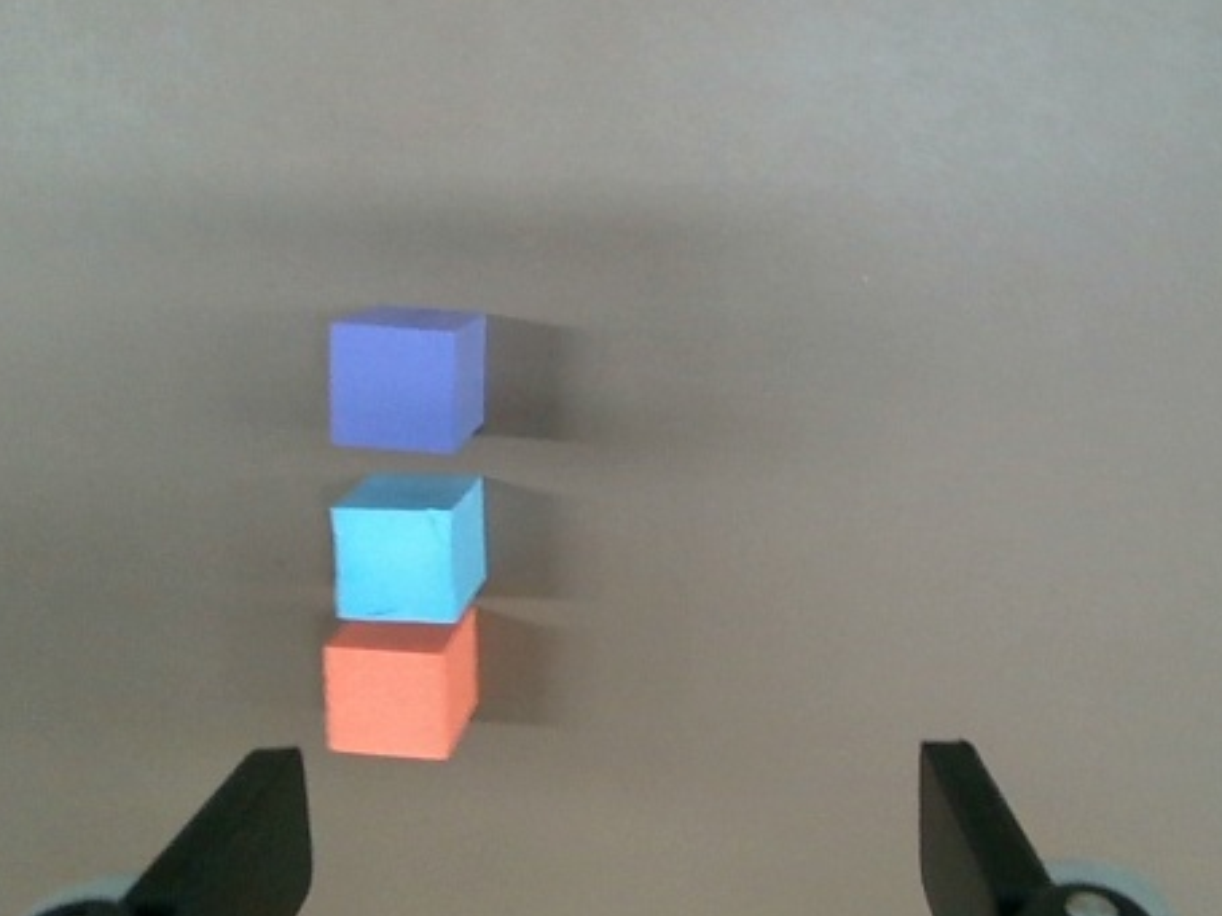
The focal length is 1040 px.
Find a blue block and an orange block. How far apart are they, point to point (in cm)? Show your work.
Blue block: pixel (412, 533), depth ≈ 51.1 cm
Orange block: pixel (398, 680), depth ≈ 53.4 cm
Difference in the image plane ≈ 8.1 cm
Depth difference = 53.4 − 51.1 = 2.3 cm
Distance = √(difference in the image plane² + depth difference²) = √(8.1² + 2.3²) = 8.4 cm
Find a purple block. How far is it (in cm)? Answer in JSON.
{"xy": [404, 363], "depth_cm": 48.9}
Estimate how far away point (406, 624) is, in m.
0.559
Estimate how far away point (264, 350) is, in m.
0.559
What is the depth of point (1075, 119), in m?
0.500
